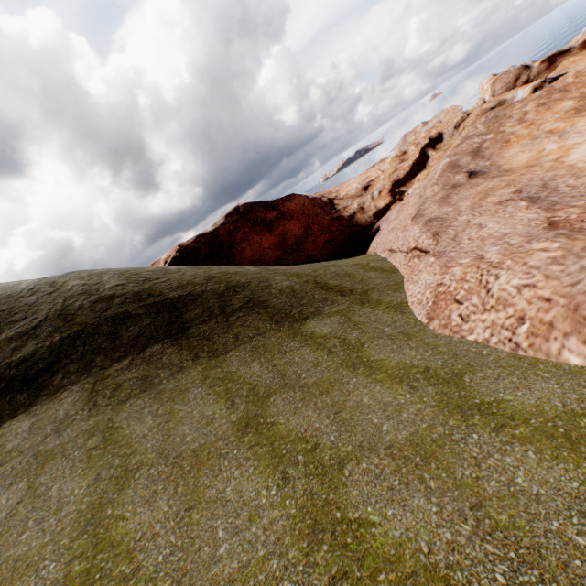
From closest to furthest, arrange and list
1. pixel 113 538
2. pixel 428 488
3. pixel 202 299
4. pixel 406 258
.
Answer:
pixel 428 488
pixel 113 538
pixel 202 299
pixel 406 258

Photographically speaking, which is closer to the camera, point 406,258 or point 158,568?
point 158,568

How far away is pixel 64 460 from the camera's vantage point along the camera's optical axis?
7.12 meters

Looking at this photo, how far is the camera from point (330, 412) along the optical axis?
6.32m

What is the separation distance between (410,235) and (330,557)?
1357cm

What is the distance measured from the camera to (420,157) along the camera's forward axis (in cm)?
3772

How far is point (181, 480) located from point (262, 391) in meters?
2.72

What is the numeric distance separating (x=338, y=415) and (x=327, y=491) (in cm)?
183

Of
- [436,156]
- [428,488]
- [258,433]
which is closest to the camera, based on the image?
[428,488]

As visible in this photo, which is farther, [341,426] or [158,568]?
[341,426]

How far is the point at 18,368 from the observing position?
10.4 meters

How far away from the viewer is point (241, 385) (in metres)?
8.28

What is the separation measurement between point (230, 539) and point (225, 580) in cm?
57

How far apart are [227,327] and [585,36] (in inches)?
2857

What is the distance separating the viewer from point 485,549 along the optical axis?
307 centimetres

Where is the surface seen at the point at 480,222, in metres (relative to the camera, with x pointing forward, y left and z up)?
(11.59, -7.41, 2.81)

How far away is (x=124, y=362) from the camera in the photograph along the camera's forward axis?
10.2 m

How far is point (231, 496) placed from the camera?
4.93 metres

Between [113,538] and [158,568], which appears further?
[113,538]

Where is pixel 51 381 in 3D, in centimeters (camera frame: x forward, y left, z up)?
(999, 823, -301)

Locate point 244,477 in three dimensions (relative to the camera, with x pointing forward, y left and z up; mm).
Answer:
(5227, 857, -3291)

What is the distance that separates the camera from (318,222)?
29281 mm

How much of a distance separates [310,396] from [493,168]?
18.9 metres
